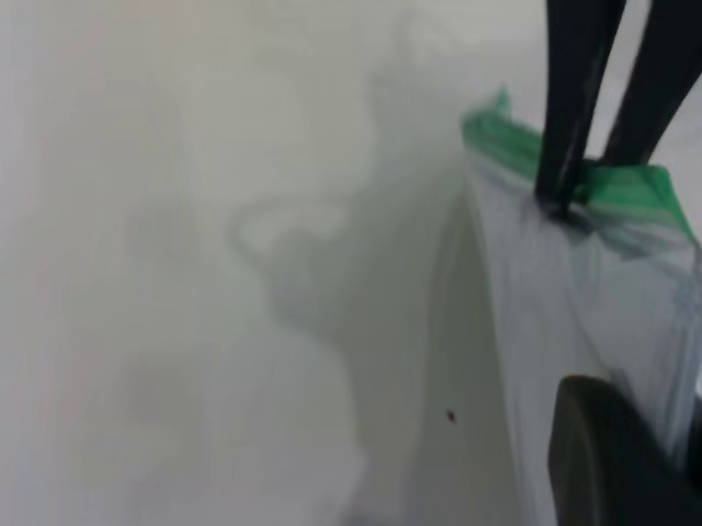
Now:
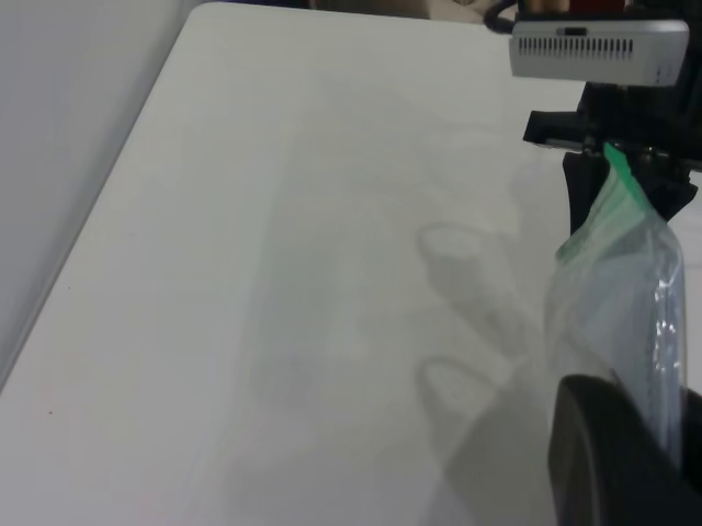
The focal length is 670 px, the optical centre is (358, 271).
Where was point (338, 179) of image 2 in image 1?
[126, 52]
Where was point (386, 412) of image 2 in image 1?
[207, 363]
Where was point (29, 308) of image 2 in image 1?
out of view
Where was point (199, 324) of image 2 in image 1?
out of view
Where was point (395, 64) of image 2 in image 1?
out of view
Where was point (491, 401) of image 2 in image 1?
[336, 330]
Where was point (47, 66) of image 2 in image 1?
out of view
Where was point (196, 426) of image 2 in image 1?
out of view
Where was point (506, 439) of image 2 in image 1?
[355, 375]
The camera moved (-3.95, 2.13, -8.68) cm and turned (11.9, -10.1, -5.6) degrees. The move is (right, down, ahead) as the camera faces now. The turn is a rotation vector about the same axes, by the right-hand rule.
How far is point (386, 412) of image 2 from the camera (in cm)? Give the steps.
Same point in image 1: (207, 363)
Lens distortion: small
Corrected for the turn = (207, 363) rotated by (-11.9, 10.1, 5.6) degrees = (308, 497)
Disparity in y = 497 - 412 = 85 px
Pixels from centre = 497 - 271 = 226 px
Depth = (focal length × move down - pixels from centre × move ahead) / disparity = (670 × 2.13 - 226 × (-8.68)) / 85 = (1427.1 - (-1961.68)) / 85 = 3388.78 / 85 = 39.9 cm
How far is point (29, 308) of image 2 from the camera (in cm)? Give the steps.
Same point in image 1: out of view, so can't triangulate
Estimated depth ≈ 45.2 cm
